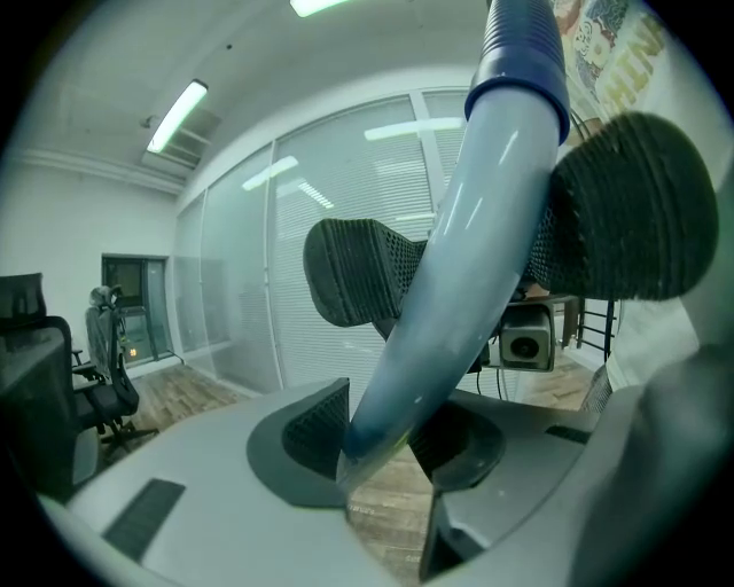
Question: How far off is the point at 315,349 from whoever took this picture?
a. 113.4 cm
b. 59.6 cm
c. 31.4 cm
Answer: a

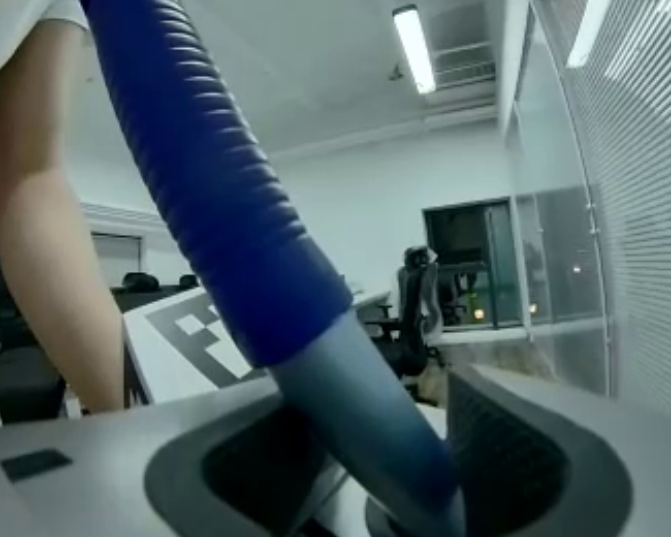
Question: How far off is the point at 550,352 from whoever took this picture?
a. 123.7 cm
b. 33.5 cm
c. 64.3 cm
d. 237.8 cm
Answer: d

